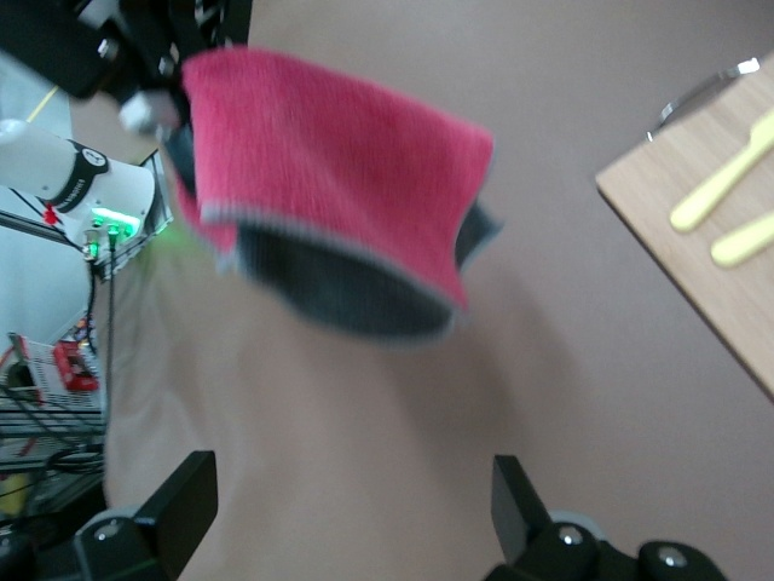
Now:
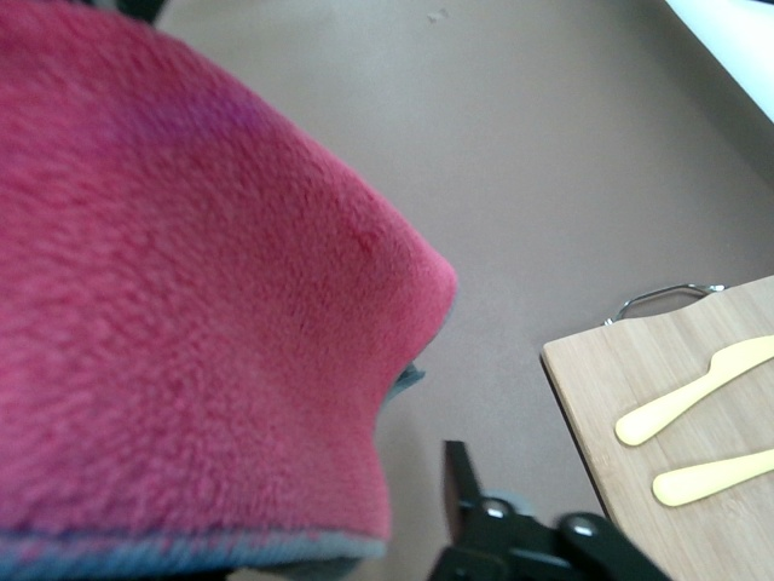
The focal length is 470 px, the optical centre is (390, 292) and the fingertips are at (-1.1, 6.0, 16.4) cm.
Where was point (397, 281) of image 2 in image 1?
[427, 142]
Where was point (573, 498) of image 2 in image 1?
[649, 288]
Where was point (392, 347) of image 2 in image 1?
[447, 193]
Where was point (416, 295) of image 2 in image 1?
[450, 150]
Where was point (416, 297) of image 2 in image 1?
[451, 150]
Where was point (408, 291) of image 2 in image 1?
[440, 147]
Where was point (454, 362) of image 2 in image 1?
[529, 220]
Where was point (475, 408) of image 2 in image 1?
[554, 247]
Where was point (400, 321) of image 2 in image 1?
[445, 171]
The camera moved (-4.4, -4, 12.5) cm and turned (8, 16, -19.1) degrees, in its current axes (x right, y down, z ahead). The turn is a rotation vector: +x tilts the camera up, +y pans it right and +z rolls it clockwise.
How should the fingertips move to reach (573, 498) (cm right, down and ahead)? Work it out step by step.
Same point in image 1: (649, 288)
Lens distortion: small
With the camera's turn undone = (649, 288) rotated by (-8, -16, 19.1) degrees = (481, 408)
Disparity in x = 481 − 573 = -92 px
Pixels from centre = 481 − 390 = 91 px
Depth = (focal length × move right − pixels from centre × move ahead) / disparity = (470 × (-4.4) − 91 × 12.5) / (-92) = (-2068 − 1137.5) / (-92) = -3205.5 / (-92) = 34.8 cm
Right of the camera ≈ 13.8 cm
Down from the camera ≈ 15.4 cm
Offset = (right, down, depth) − fingertips = (13.8, 15.4, 34.8) − (-1.1, 6.0, 16.4) = (14.9, 9.4, 18.4) cm
If I closed now, would that point be between the fingertips? no
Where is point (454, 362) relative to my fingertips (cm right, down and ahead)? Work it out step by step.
Same point in image 1: (529, 220)
Lens distortion: small
With the camera's turn undone = (529, 220) rotated by (-8, -16, 19.1) degrees = (400, 313)
Disparity in x = 400 − 454 = -54 px
Pixels from centre = 400 − 390 = 10 px
Depth = (focal length × move right − pixels from centre × move ahead) / disparity = (470 × (-4.4) − 10 × 12.5) / (-54) = (-2068 − 125) / (-54) = -2193 / (-54) = 40.6 cm
Right of the camera = (x − centre x) × depth / focal length = (454 − 390) × 40.6 / 470 = 5.5 cm
Down from the camera = (y − centre y) × depth / focal length = (362 − 292) × 40.6 / 470 = 6.0 cm
Offset = (right, down, depth) − fingertips = (5.5, 6.0, 40.6) − (-1.1, 6.0, 16.4) = (6.6, 0.0, 24.2) cm
If I closed now, would that point be between the fingertips? no
